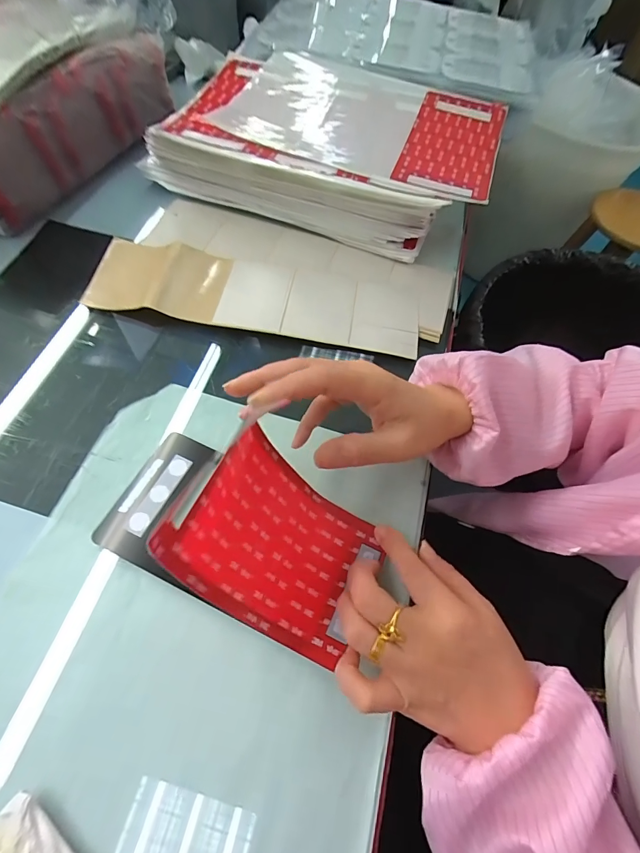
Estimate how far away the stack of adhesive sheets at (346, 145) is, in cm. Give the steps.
Endpoints: (166, 118), (489, 198)
Physical size ≈ 40.7 cm
Size in the image = √((489 - 166)² + (198 - 118)²) = 333 px
Focal length ≈ 390 px
Depth = focal length · physical size / size in the image = 390 · 40.7 / 333 = 47.7 cm
